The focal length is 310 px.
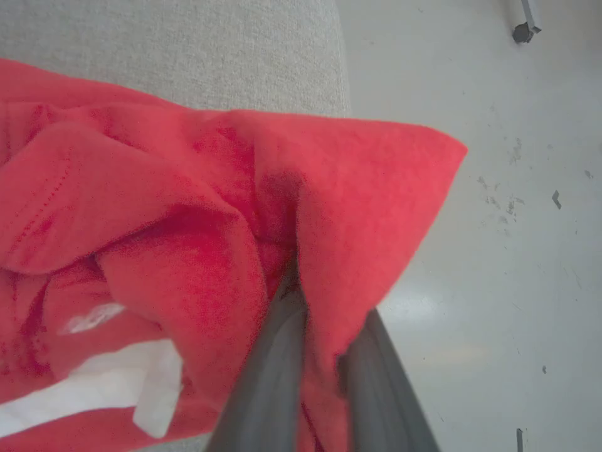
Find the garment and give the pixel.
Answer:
(161, 238)

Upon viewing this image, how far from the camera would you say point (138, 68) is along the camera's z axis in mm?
159

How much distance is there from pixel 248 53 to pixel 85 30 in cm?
8.5

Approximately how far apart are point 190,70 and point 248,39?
0.048 meters

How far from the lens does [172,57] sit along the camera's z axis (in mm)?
168

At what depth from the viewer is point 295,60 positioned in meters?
0.212

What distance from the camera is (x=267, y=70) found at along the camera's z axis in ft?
0.648

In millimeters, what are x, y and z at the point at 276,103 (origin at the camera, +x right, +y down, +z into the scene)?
(-15, -78, 196)

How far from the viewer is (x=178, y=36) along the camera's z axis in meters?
0.172

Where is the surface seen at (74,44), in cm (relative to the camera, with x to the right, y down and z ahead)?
(-10.9, -8.7, 14.7)

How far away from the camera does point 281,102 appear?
0.649 ft

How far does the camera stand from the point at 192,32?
0.580 feet

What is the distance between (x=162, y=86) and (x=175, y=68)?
0.014 metres

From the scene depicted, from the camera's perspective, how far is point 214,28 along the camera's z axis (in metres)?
0.184
